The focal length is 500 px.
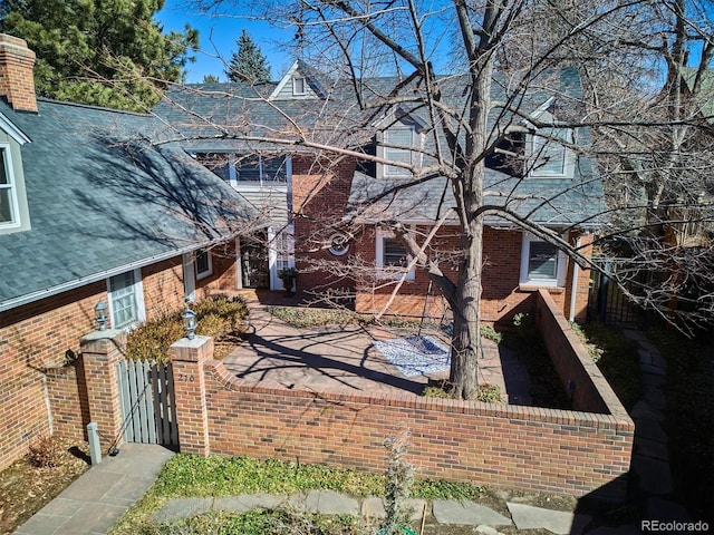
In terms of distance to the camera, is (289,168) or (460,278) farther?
(289,168)

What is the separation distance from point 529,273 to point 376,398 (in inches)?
313

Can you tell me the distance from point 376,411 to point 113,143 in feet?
34.5

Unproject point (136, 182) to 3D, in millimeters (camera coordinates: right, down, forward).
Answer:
(-5479, -2122, 12312)

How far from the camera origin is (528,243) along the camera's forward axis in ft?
41.8

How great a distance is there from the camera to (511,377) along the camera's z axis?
10.2m

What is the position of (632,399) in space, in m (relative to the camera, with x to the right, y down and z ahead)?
(5.20, 2.50, 9.36)

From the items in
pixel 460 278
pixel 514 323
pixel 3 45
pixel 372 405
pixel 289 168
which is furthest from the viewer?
pixel 289 168

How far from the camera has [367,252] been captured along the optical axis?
1393 cm

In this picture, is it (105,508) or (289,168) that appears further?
(289,168)

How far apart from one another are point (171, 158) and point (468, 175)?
33.7ft

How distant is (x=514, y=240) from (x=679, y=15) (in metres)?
6.51

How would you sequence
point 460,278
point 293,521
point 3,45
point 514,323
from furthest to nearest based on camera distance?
point 514,323 > point 3,45 > point 460,278 > point 293,521

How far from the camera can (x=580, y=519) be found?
597cm

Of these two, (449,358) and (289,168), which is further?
(289,168)

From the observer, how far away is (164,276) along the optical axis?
12.0 metres

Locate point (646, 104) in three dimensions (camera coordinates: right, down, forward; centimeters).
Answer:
(582, -329, 996)

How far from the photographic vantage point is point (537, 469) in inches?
251

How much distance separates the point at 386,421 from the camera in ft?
21.6

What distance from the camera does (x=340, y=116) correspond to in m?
7.74

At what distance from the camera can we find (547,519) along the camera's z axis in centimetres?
597

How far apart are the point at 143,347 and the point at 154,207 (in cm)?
419

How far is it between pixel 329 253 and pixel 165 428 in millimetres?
9024
